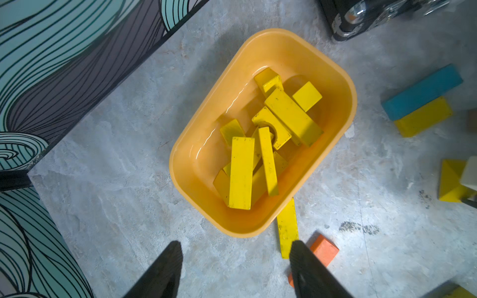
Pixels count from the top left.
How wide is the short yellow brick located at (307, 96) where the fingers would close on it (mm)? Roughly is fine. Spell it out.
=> thirty-two millimetres
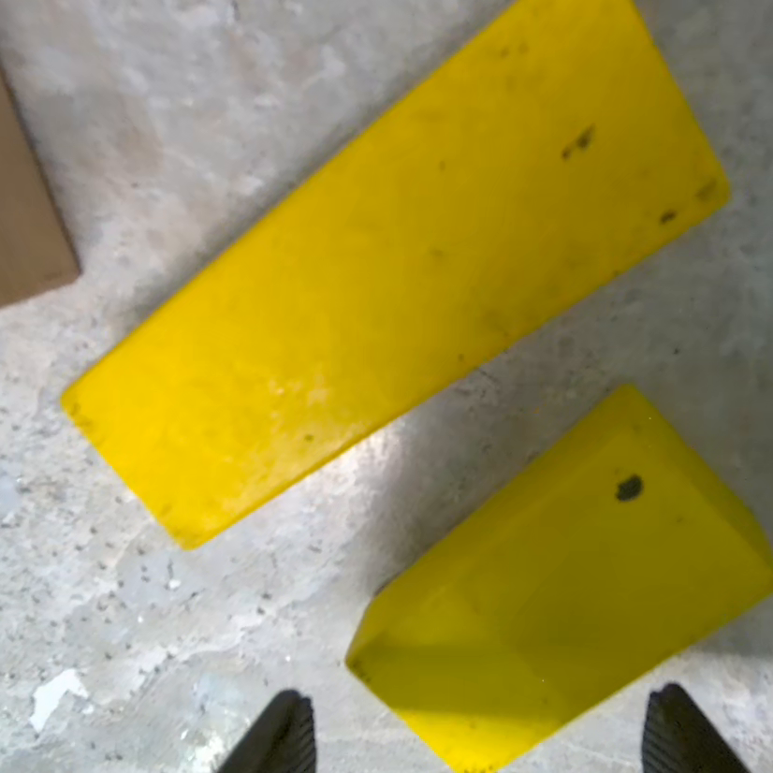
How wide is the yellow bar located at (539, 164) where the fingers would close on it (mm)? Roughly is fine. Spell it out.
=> twenty-nine millimetres
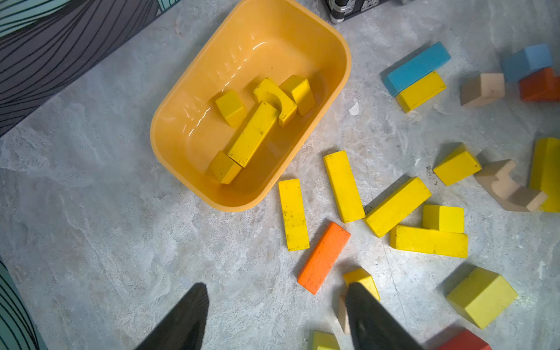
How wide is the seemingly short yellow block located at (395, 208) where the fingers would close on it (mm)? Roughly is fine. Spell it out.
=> thirty-three millimetres
